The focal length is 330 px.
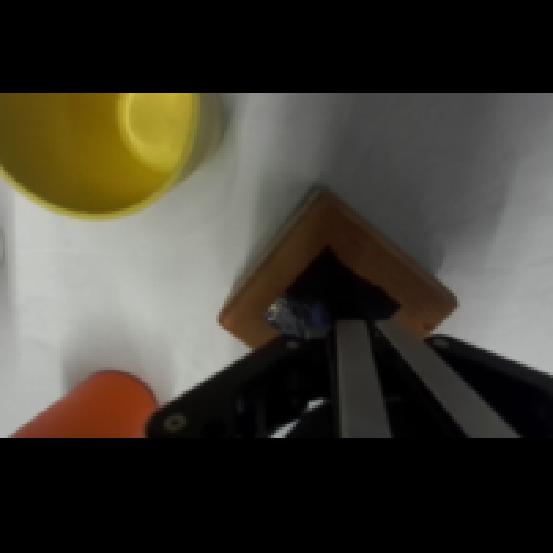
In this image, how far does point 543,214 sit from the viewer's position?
185mm

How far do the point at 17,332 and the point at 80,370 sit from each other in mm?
50

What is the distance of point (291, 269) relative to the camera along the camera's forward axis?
164 mm

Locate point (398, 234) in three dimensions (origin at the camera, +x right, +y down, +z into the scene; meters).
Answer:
(0.072, -0.025, 0.194)

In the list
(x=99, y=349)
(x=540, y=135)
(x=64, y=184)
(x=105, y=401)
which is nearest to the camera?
(x=64, y=184)

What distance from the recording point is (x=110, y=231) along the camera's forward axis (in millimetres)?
206

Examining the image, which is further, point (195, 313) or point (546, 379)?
point (195, 313)

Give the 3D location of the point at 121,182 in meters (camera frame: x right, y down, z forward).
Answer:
(-0.077, -0.047, 0.164)

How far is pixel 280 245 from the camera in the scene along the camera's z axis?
16.1 cm

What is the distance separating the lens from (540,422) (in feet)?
0.286

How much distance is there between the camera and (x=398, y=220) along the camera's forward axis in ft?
0.629

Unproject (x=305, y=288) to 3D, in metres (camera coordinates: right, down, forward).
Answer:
(0.014, 0.006, 0.166)

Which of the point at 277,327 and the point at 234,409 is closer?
the point at 234,409

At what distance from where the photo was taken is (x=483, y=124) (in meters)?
0.173

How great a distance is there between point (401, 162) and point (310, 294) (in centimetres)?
9.0

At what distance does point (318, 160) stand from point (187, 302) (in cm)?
12.1

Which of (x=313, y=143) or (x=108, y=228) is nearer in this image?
(x=313, y=143)

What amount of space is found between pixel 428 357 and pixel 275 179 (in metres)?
0.131

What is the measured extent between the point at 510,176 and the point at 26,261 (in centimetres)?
29.8

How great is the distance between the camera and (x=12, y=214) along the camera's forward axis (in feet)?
0.682

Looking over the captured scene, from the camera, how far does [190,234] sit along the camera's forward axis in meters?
0.203

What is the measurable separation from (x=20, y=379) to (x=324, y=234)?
25.1 cm

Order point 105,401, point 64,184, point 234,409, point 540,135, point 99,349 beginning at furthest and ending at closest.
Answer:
point 99,349, point 105,401, point 540,135, point 64,184, point 234,409
